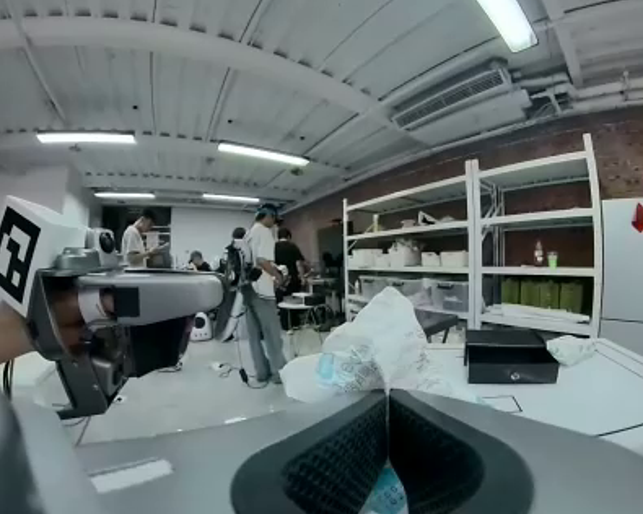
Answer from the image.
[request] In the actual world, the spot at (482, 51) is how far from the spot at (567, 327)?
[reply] 7.6 ft
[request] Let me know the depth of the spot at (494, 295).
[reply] 7.1 ft
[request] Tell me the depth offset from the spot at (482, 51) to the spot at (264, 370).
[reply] 3.0 ft
